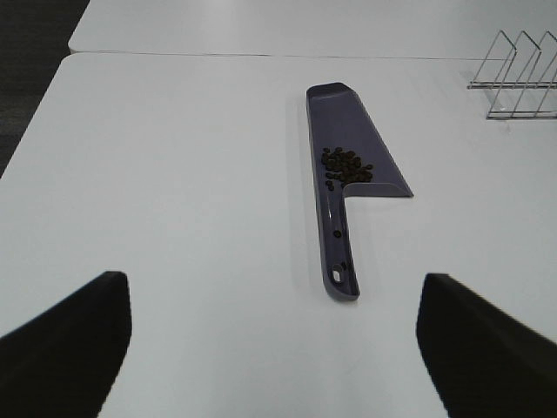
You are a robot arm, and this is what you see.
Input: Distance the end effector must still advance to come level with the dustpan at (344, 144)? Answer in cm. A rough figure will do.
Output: Approx. 43 cm.
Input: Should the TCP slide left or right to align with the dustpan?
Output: Right.
